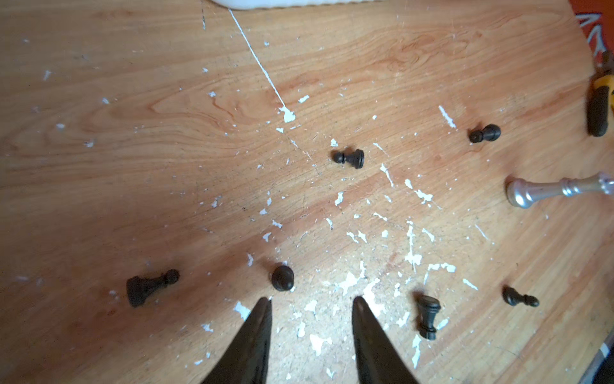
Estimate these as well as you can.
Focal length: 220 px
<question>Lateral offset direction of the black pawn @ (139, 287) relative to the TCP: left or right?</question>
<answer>The black pawn @ (139, 287)? left.</answer>
